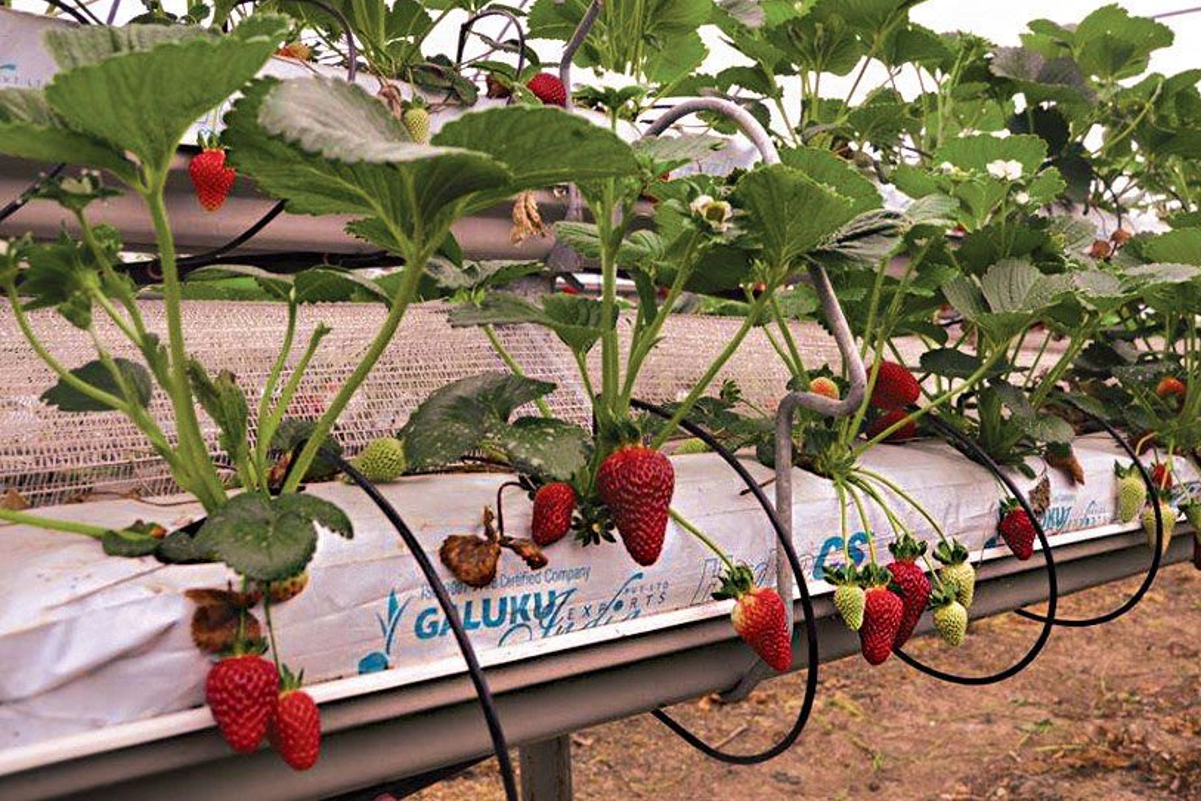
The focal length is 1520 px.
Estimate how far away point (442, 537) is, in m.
0.63
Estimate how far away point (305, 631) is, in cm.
56.4
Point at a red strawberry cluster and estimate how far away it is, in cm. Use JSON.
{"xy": [263, 708], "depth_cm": 53.3}
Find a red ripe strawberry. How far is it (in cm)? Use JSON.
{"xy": [638, 498], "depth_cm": 64.5}
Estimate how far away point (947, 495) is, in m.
0.86
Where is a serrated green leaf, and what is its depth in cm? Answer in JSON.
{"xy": [152, 80], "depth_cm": 47.8}
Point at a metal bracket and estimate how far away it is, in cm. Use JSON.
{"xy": [791, 398], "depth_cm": 70.4}
